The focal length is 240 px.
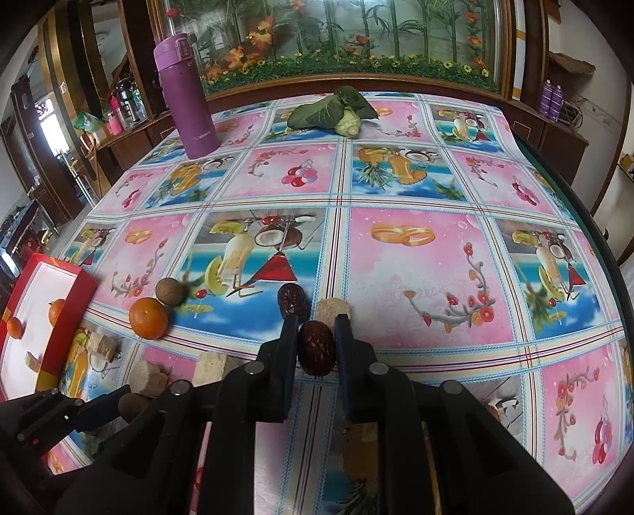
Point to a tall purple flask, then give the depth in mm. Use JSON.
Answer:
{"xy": [186, 94], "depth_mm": 273}

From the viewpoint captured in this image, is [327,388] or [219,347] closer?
[327,388]

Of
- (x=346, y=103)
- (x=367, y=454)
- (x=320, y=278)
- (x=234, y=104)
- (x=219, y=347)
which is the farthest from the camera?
(x=234, y=104)

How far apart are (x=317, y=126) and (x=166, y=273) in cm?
31.0

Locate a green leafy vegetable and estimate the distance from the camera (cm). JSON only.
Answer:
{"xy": [333, 111], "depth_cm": 30.7}

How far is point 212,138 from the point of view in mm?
354

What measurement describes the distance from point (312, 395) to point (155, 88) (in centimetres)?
176.7

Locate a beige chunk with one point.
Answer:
(331, 309)

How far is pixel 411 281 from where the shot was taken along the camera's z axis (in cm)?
16.3

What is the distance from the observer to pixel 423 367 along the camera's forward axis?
0.408 ft

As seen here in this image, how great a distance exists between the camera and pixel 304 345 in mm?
114

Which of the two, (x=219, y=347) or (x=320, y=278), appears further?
(x=320, y=278)

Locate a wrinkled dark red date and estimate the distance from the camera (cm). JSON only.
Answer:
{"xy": [316, 353], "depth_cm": 11.2}

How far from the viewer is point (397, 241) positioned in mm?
187

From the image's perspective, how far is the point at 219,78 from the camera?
97.4cm

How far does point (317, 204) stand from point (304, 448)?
199 millimetres

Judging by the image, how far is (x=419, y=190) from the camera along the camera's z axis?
228 mm

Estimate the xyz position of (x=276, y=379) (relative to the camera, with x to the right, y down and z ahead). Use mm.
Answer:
(-13, 40, 75)

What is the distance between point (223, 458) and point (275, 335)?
0.356ft

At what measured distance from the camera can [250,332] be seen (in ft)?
0.501

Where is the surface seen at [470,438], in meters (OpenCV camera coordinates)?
(0.043, 0.048, 0.043)
